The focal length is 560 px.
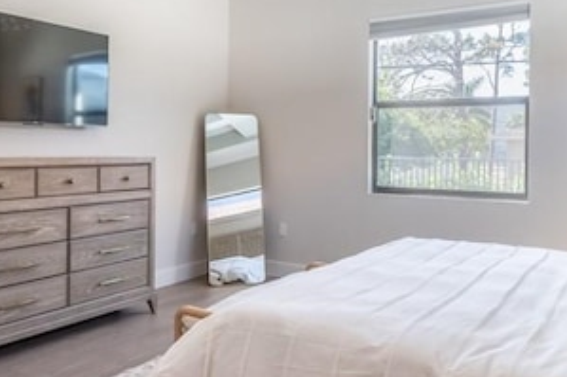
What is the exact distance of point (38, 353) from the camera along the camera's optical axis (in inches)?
127

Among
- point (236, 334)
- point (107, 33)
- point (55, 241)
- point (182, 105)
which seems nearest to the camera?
point (236, 334)

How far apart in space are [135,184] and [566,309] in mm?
2824

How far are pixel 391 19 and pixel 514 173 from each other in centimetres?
154

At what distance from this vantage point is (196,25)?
4.90 m

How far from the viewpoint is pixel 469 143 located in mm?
4258

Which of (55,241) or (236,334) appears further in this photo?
(55,241)

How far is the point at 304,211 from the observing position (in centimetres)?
494

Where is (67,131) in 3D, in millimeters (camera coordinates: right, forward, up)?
(-1524, 3890, 410)

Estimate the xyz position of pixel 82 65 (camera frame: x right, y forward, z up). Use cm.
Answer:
(-139, 377, 86)

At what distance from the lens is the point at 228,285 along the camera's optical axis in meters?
4.79

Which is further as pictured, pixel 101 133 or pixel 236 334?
pixel 101 133

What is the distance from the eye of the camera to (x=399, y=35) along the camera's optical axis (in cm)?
446

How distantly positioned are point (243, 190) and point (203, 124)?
703 mm

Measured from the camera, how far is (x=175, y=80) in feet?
15.5

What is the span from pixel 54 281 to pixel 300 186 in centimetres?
229

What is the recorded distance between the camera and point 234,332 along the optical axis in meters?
1.66

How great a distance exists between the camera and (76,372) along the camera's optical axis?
2.96m

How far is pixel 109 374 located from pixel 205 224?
224 centimetres

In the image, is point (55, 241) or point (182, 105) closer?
point (55, 241)

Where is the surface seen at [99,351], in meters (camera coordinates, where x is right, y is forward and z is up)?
(-1.05, 3.26, -0.92)

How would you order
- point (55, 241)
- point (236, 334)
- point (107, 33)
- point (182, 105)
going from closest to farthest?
point (236, 334), point (55, 241), point (107, 33), point (182, 105)

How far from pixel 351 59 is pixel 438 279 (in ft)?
9.49
